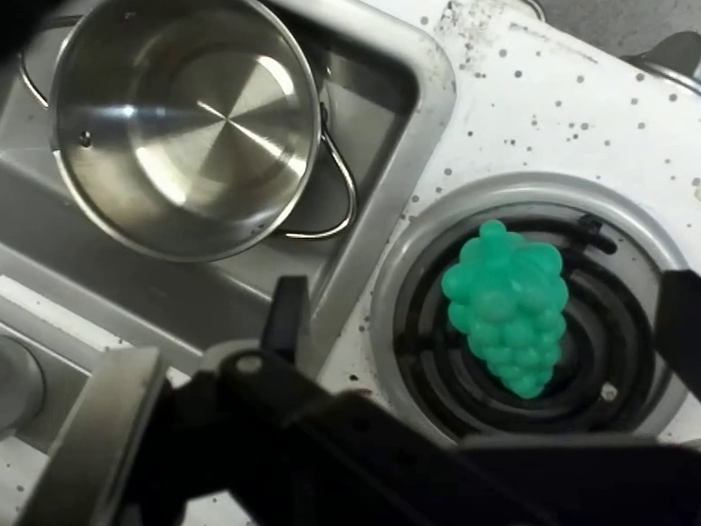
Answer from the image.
Looking at the green toy at column 504, row 289, how wide is it?
A. 1.0 cm
B. 0.4 cm
C. 2.1 cm
D. 4.6 cm
D. 4.6 cm
Which is at less depth: the silver pot at column 184, row 104 or the green toy at column 504, row 289?
A. the green toy
B. the silver pot
A. the green toy
